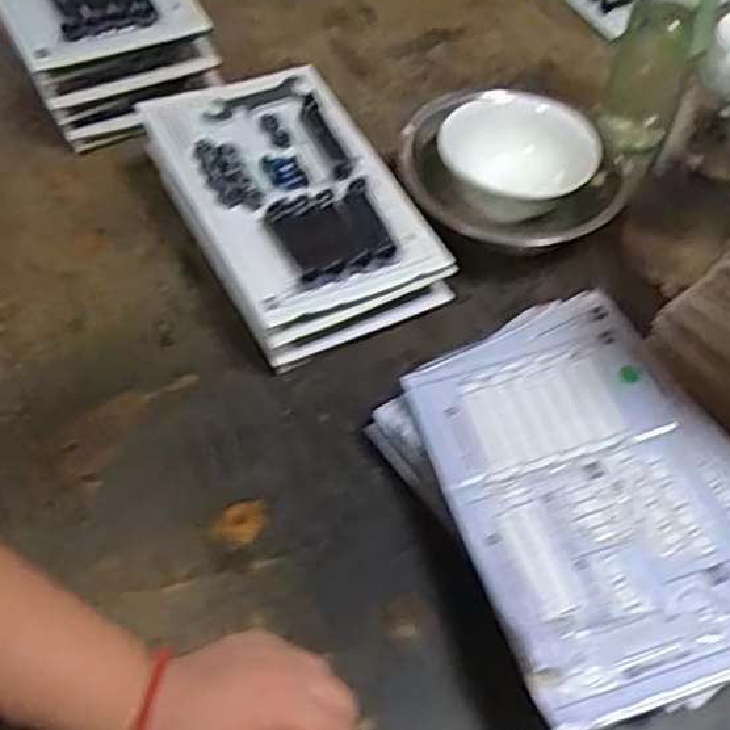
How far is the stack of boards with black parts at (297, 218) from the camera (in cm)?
63.5
